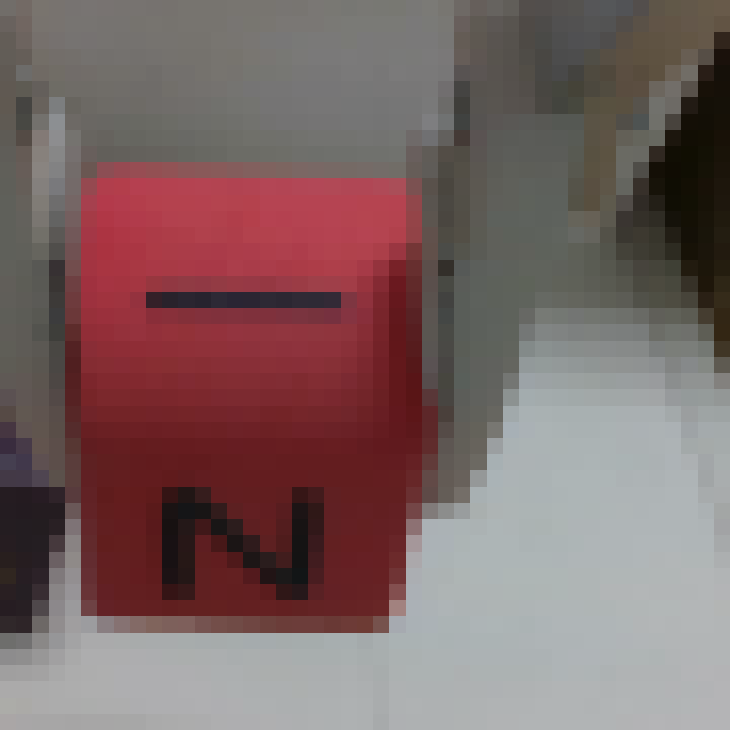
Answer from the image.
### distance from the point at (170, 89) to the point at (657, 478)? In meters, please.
0.115 m.

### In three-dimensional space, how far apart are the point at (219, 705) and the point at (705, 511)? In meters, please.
0.106 m.

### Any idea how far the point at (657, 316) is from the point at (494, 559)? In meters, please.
0.081 m.

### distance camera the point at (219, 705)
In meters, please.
0.255 m.

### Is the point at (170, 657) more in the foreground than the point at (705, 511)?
Yes.

